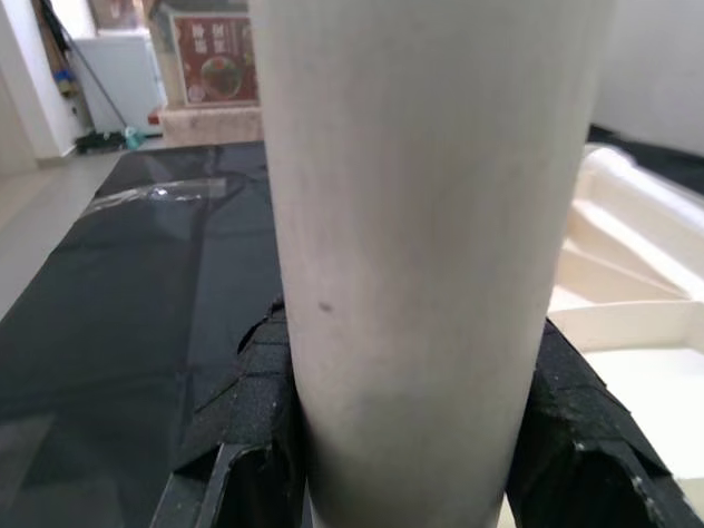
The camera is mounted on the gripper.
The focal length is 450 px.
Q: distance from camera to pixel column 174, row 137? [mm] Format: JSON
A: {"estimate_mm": 1036}
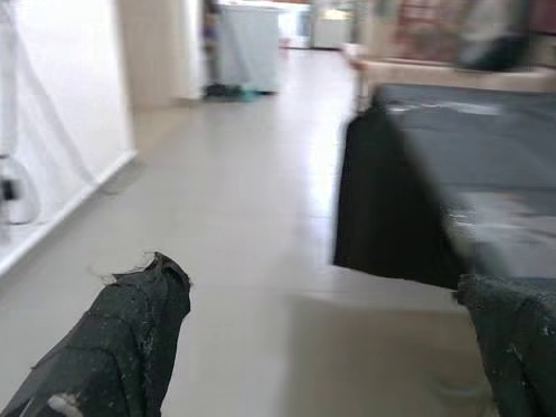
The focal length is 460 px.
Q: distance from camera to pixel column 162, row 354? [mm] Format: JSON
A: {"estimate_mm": 86}
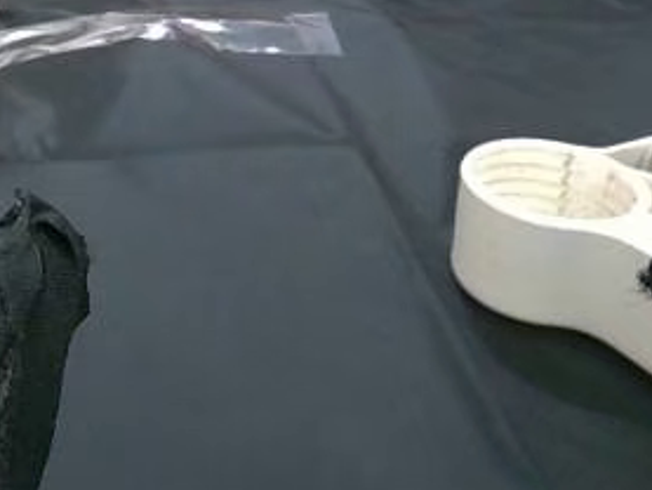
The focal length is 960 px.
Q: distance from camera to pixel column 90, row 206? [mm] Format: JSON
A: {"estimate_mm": 327}
